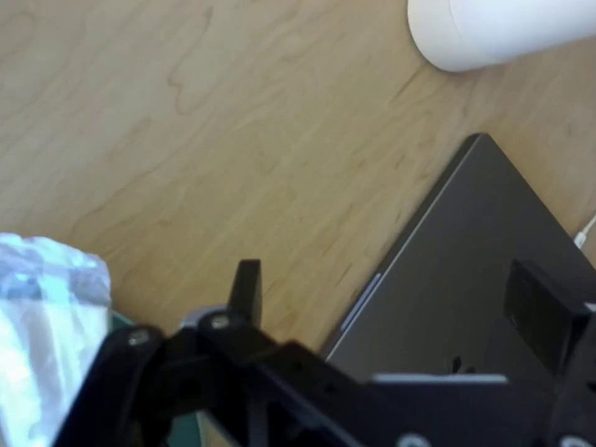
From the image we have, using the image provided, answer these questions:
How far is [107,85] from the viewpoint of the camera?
0.883 ft

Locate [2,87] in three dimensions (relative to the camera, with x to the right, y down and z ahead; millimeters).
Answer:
(-160, -74, 247)

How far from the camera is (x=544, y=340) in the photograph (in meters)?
0.136

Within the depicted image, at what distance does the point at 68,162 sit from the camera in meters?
0.265

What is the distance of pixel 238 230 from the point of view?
0.314 metres

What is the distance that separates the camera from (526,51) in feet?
1.037

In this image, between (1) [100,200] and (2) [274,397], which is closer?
(2) [274,397]

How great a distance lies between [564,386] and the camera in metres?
0.087

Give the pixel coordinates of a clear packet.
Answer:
(43, 310)

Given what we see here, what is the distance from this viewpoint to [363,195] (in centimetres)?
35.6

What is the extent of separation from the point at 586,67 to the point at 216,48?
1.233 feet

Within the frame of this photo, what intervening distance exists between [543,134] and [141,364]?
1.462ft

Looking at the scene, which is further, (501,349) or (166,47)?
(501,349)

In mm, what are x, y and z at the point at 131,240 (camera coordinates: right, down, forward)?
(-104, 11, 284)

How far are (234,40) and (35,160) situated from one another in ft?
0.468

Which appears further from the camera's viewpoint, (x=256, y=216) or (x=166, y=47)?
(x=256, y=216)

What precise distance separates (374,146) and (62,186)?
22.0 centimetres

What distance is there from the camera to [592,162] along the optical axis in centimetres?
47.2
